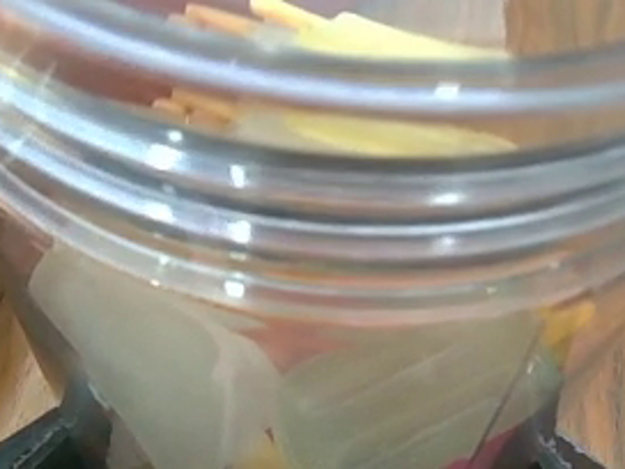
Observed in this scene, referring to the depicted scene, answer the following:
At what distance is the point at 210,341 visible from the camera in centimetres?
6.5

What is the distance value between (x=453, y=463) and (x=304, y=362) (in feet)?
0.094

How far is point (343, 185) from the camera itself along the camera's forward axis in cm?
5.2

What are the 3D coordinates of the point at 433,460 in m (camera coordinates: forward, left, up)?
(0.083, -0.011, -0.021)

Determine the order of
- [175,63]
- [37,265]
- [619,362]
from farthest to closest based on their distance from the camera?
[619,362], [37,265], [175,63]

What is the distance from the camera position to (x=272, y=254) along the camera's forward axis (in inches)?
2.24

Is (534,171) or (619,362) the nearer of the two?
(534,171)

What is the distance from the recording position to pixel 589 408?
0.161 metres

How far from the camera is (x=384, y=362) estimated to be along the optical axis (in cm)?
6.6

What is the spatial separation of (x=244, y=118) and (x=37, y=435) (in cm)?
8.8

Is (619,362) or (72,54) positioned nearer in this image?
(72,54)

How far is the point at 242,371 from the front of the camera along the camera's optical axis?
6.8cm

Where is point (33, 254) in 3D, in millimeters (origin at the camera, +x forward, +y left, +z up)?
(68, 21, -2)

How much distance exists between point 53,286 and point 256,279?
0.76 inches

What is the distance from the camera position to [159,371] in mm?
71

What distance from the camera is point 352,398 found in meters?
0.070

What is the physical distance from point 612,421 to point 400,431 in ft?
0.320

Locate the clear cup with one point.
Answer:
(361, 90)
